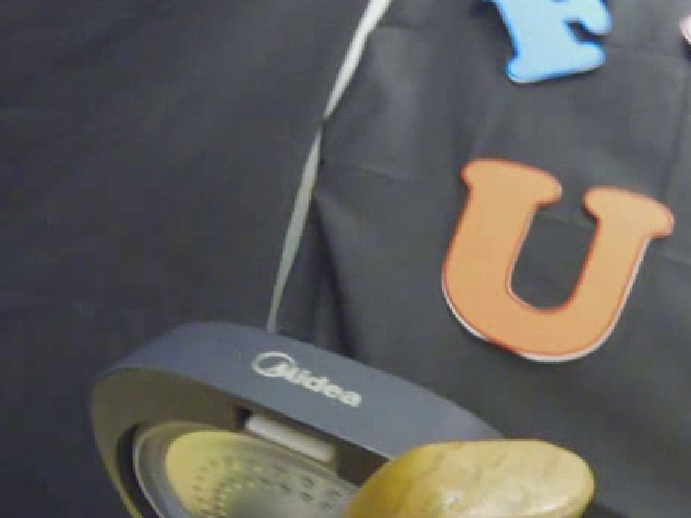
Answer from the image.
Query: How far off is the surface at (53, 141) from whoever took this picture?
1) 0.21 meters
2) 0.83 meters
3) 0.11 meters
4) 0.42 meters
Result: 2
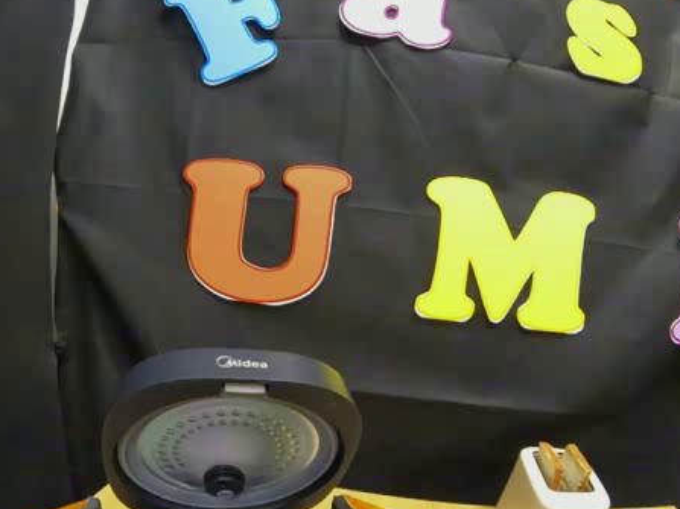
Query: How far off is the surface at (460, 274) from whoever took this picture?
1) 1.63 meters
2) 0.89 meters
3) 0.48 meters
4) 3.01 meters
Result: 2
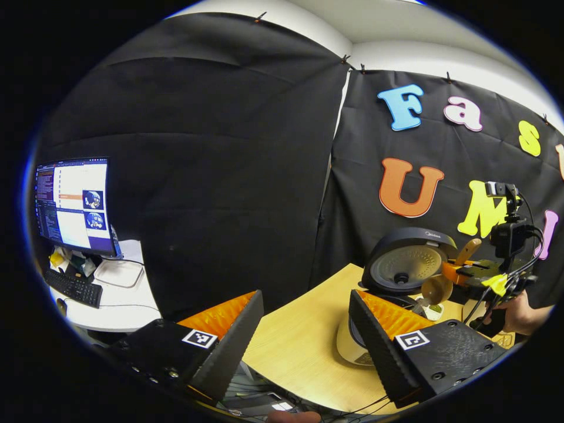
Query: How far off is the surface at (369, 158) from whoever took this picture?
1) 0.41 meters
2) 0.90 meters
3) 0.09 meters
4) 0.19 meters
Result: 2
